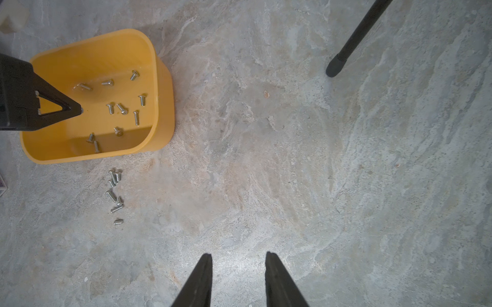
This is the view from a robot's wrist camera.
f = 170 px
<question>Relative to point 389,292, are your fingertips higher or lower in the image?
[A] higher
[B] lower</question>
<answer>A</answer>
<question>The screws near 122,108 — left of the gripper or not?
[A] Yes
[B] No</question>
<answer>A</answer>
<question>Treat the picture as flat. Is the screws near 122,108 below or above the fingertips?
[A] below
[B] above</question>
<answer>B</answer>
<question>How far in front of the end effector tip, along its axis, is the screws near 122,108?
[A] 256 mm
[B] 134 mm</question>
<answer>A</answer>
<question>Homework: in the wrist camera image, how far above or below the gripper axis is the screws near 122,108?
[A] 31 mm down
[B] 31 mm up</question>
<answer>B</answer>
